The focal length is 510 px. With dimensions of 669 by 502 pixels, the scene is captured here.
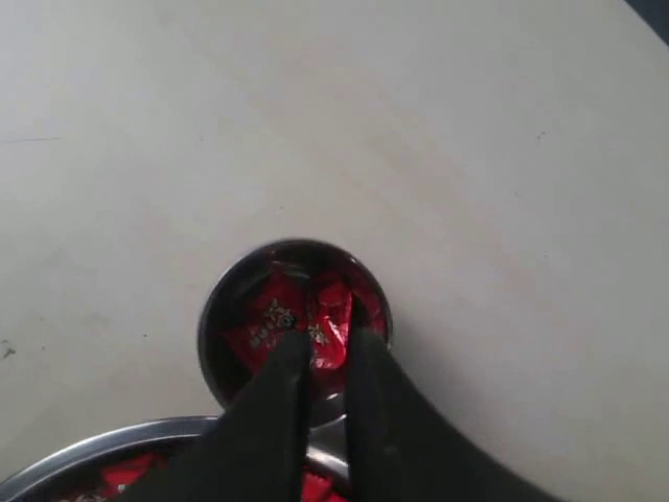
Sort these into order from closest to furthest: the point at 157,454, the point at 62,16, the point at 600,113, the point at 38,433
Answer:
the point at 157,454
the point at 38,433
the point at 62,16
the point at 600,113

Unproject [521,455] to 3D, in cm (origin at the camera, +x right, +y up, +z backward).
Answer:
(9.4, -11.3, -26.0)

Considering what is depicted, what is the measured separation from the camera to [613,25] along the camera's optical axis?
11.87 inches

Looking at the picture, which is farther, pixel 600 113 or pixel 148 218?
pixel 600 113

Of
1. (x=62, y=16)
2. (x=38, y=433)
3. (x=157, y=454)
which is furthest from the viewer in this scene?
(x=62, y=16)

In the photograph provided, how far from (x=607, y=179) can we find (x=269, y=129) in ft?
0.615

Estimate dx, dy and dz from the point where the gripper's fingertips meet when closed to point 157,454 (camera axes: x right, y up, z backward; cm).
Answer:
(-7.0, -5.9, -9.0)

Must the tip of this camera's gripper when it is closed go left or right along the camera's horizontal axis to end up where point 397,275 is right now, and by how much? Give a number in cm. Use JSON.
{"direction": "right", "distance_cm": 3.4}

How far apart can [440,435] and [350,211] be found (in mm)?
193

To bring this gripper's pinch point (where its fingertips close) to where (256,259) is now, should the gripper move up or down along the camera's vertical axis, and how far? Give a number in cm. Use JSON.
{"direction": "up", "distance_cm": 2.1}

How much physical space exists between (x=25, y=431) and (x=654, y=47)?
1.264ft

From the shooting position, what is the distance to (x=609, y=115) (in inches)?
11.53

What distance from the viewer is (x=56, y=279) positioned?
0.239 m

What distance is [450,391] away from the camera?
0.850 feet

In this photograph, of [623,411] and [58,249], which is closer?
[58,249]

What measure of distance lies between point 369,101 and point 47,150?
0.524ft

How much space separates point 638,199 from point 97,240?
0.932 feet

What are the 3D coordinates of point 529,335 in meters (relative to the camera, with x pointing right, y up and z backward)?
(0.102, -0.055, -0.269)

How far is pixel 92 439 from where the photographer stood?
7.89 inches

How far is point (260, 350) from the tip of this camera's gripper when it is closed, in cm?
8.9

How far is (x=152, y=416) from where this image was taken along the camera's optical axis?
0.780 feet

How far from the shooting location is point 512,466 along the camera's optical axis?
25.9cm

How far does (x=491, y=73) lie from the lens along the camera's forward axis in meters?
0.286

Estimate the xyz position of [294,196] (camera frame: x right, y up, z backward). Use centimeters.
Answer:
(-2.0, 1.7, -26.0)

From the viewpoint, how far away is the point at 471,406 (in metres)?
0.260

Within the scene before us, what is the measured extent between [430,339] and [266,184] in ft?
0.374
